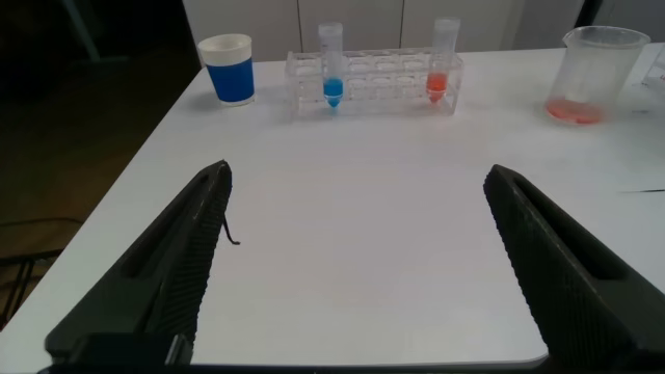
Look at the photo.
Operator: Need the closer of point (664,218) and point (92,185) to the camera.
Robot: Point (664,218)
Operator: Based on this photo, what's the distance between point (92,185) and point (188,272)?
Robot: 1.96 m
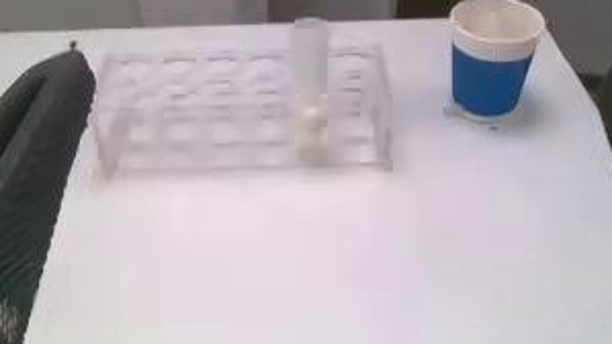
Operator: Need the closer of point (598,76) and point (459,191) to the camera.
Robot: Point (459,191)
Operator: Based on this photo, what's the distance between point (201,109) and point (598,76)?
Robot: 1.50 m
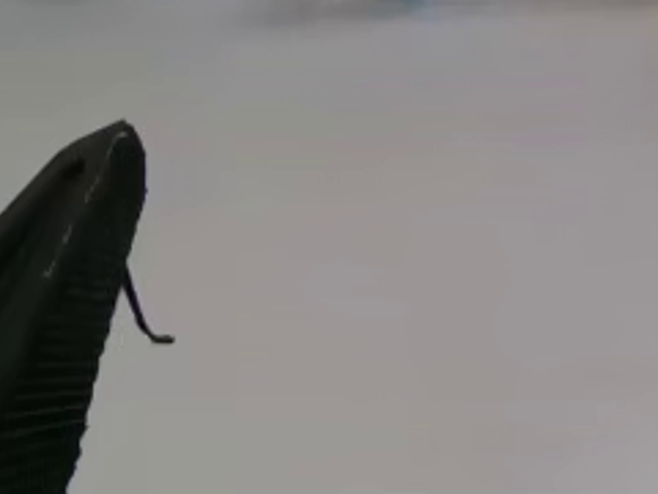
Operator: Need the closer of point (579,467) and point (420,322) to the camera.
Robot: Point (579,467)
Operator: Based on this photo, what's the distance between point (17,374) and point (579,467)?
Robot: 0.23 m
